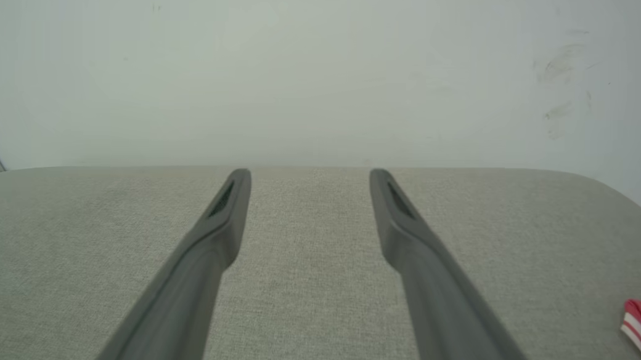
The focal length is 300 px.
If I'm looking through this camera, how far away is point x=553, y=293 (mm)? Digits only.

258

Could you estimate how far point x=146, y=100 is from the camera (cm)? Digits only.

64.0

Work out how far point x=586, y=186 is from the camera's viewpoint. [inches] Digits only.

15.8

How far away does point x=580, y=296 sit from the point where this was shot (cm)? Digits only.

25.5

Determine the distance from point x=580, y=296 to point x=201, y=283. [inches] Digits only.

12.4

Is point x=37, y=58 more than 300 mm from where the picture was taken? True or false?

true

